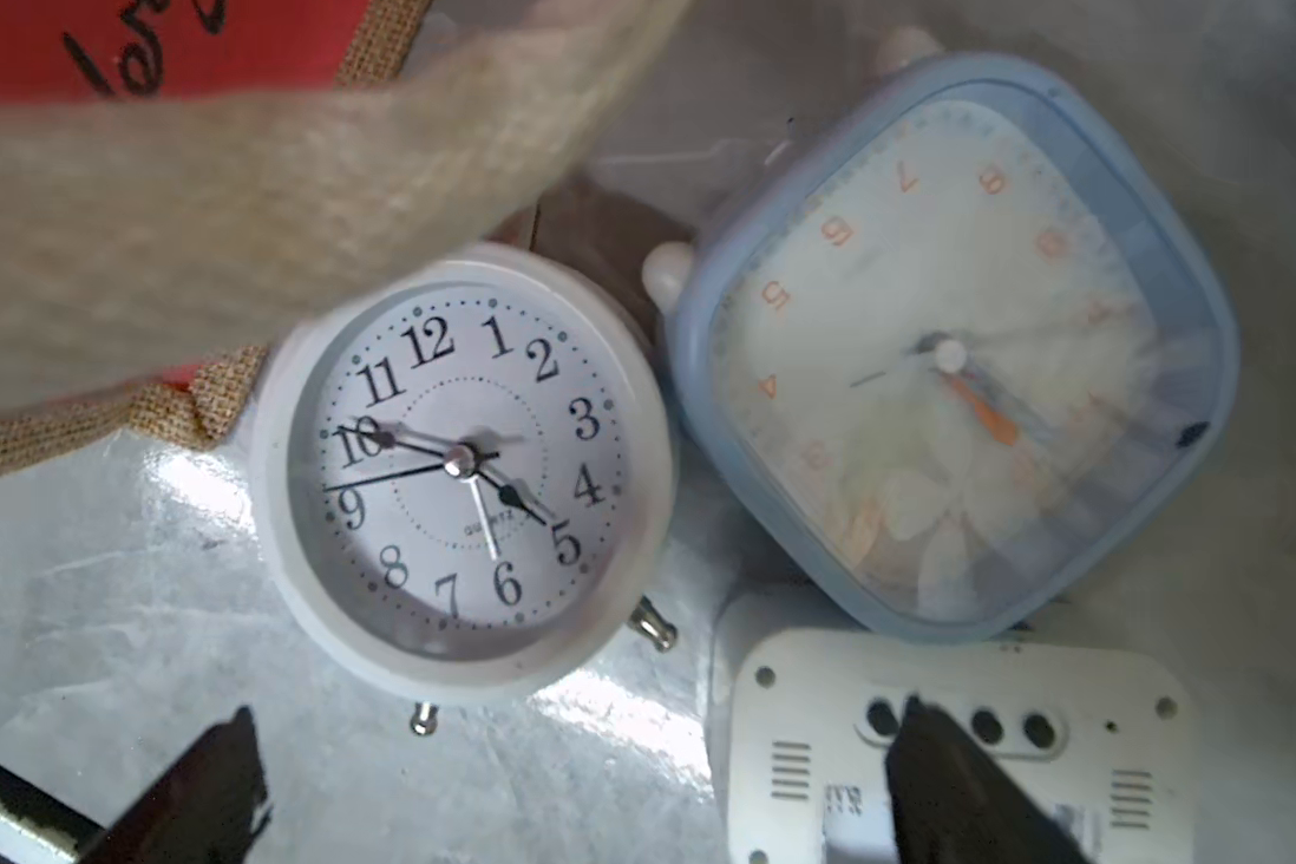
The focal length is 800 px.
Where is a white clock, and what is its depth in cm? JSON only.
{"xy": [460, 468], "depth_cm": 15.6}
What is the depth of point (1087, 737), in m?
0.155
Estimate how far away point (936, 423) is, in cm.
15.5
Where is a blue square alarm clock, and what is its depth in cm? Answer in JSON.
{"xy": [949, 325], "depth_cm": 15.4}
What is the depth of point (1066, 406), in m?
0.154
